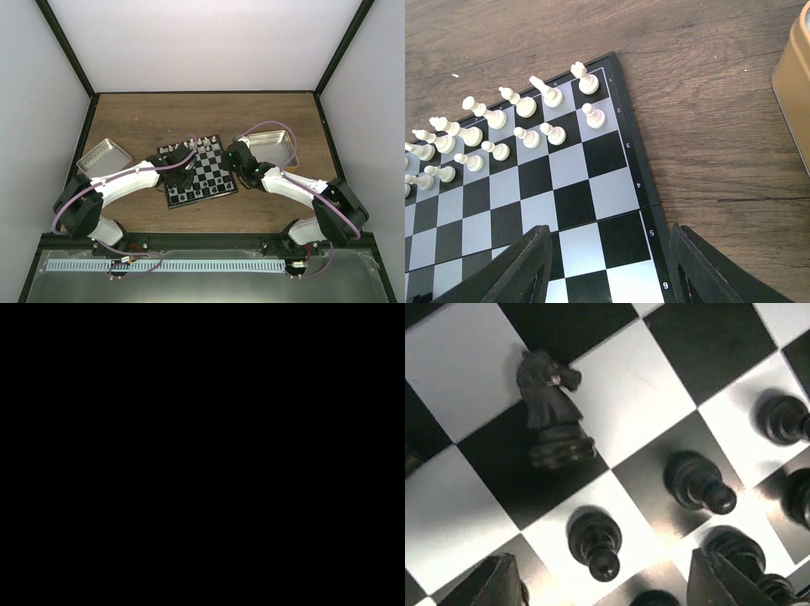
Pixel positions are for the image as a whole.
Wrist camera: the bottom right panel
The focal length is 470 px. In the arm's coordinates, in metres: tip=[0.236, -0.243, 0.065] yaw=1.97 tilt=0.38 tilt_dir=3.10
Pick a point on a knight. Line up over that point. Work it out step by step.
Knight: pixel (550, 414)
Where the gripper would land: (581, 520)
Error right in the picture: about -0.009 m
Error up in the picture: about 0.031 m
Picture right, in the arm's axes = (cos(yaw), sin(yaw)) = (cos(1.97), sin(1.97)) = (-0.389, 0.921)
Picture up, in the arm's axes = (-sin(yaw), cos(yaw)) = (-0.921, -0.389)
Move = error right * picture right + error up * picture up = -0.009 * (-0.389, 0.921) + 0.031 * (-0.921, -0.389) = (-0.025, -0.020) m
Target = tip + move = (0.236, -0.243) + (-0.025, -0.020) = (0.211, -0.263) m
Length of the move = sqrt((-0.025)^2 + (-0.020)^2) = 0.032 m
Lined up before the move (within 0.02 m)? 0.032 >= 0.02, so no
